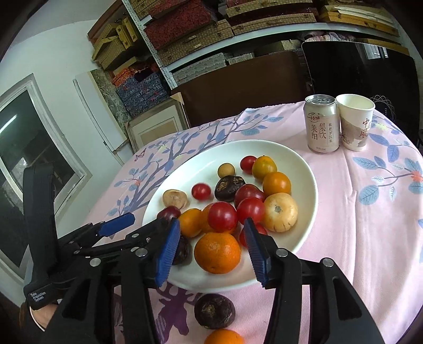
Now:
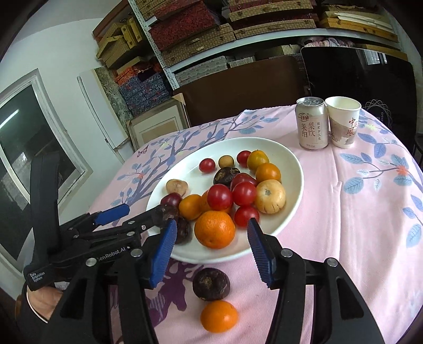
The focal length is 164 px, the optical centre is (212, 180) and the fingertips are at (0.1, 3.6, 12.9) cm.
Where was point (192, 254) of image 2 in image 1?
[193, 281]
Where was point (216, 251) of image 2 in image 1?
[220, 275]
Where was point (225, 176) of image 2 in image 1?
[228, 186]
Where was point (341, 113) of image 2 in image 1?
[354, 113]
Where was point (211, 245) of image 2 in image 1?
[213, 271]
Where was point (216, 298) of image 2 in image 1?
[220, 327]
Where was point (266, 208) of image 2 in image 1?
[276, 227]
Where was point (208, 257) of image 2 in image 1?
[211, 286]
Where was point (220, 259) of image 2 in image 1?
[224, 288]
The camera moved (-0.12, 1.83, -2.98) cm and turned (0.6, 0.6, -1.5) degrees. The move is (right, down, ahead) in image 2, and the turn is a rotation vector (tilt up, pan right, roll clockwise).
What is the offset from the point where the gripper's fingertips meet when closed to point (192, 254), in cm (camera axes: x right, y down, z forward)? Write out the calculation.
Match in image 1: (193, 281)
Lens distortion: too large to triangulate
Depth ≈ 18.7 cm
Right of the camera ≈ -2.4 cm
Down from the camera ≈ 9.2 cm
From the fingertips = (right, down, depth) - fingertips = (-2.4, 9.2, 18.7) - (0.1, 3.6, 12.9) = (-2.5, 5.6, 5.8) cm
If I closed now, would that point be between the fingertips? no
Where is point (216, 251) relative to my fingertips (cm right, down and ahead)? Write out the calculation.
Match in image 1: (220, 275)
Lens distortion: too large to triangulate
Depth ≈ 18.6 cm
Right of the camera ≈ 0.6 cm
Down from the camera ≈ 8.6 cm
From the fingertips = (right, down, depth) - fingertips = (0.6, 8.6, 18.6) - (0.1, 3.6, 12.9) = (0.5, 5.0, 5.7) cm
If I closed now, would that point be between the fingertips? no
